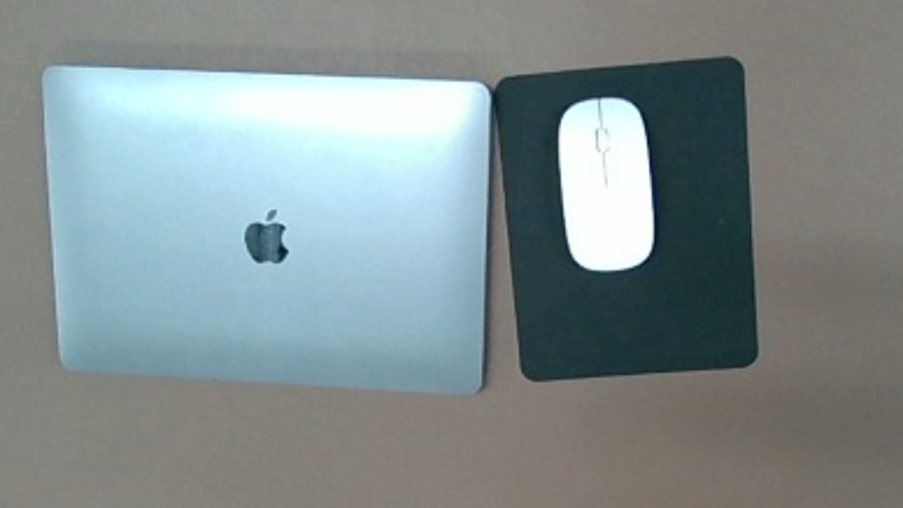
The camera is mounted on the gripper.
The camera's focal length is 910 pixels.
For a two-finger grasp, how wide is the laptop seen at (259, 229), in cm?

Approximately 21.0 centimeters.

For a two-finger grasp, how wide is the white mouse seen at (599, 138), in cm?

Approximately 6.0 centimeters.

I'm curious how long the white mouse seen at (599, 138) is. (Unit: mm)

It measures roughly 115 millimeters.

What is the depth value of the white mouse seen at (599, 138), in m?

Around 0.593 meters.

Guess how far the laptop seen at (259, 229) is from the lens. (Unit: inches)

The laptop seen at (259, 229) sits about 24.1 inches away.

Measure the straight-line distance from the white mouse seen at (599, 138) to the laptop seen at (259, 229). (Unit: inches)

Best guess: 9.4 inches.

